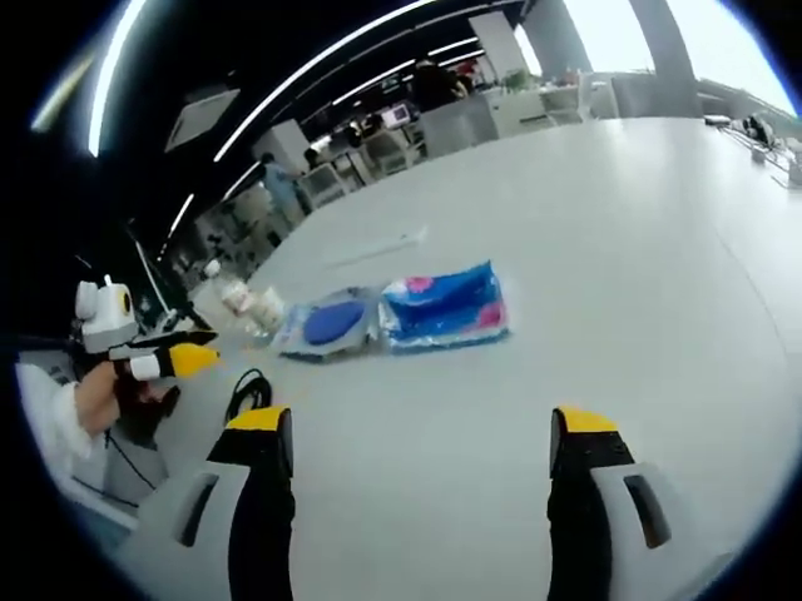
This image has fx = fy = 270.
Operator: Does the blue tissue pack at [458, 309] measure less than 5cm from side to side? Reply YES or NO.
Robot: NO
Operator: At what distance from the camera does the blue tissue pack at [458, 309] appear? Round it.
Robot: 28cm
